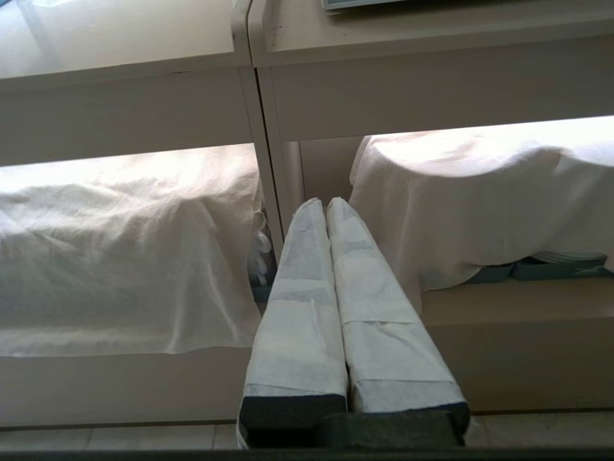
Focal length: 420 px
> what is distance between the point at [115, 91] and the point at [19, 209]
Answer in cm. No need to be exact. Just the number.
49
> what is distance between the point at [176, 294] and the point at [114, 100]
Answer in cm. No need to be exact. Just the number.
40
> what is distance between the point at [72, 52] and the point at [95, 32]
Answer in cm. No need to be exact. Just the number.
6
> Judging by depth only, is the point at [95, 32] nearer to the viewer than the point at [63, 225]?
yep
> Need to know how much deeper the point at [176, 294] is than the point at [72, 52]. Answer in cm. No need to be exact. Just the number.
28
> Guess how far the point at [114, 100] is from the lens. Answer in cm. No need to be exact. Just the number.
45
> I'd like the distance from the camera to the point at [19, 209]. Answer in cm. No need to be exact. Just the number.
77
